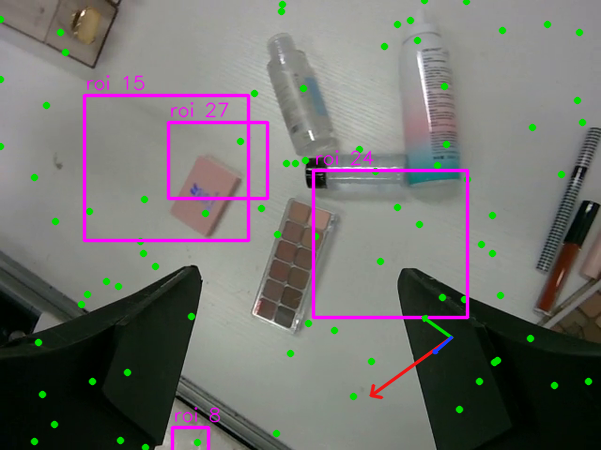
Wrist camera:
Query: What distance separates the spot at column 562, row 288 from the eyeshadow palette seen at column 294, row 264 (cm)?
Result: 23.6
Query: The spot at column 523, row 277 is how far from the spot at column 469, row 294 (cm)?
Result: 4.8
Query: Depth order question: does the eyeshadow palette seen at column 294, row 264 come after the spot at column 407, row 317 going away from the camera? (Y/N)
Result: Y
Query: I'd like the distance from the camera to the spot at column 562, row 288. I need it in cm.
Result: 31.1
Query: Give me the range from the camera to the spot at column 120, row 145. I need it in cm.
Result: 43.1
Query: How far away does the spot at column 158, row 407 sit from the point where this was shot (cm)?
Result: 10.9
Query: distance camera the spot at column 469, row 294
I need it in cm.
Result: 33.4
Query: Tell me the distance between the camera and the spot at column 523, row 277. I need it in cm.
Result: 32.2
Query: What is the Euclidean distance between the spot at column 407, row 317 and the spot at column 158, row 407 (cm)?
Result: 8.9
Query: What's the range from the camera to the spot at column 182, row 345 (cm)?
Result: 13.1
